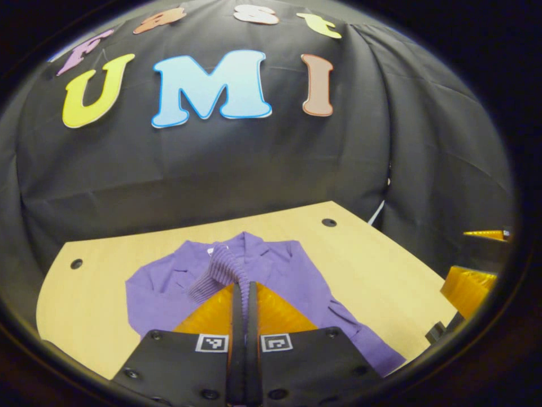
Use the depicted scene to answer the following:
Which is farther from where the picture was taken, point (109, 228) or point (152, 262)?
point (109, 228)

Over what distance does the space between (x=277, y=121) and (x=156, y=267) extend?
644mm

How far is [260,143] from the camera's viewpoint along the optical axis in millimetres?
591

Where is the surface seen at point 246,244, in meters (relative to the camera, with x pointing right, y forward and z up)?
(-0.067, 0.488, -0.130)

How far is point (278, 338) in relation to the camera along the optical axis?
60 mm

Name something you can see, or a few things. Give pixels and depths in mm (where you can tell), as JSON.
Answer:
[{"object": "pale wooden bench", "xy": [380, 272], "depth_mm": 419}, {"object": "purple garment", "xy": [278, 272], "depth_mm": 409}, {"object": "ribbed purple cuff", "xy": [221, 271]}]

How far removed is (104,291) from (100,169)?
0.50m

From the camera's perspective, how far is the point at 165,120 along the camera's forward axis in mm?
455

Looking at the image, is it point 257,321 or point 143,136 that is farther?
point 143,136

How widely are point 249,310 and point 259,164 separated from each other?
58.1 centimetres

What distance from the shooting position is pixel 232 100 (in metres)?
0.49

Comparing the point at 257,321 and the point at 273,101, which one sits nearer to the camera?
the point at 257,321

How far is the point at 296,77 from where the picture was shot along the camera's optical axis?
51.1 cm

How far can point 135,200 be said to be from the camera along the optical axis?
526 millimetres

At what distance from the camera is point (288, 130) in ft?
1.99

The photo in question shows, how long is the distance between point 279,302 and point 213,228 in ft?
1.73

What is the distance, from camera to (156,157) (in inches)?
19.48

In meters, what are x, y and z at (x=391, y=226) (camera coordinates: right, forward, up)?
(0.639, 0.787, -0.131)
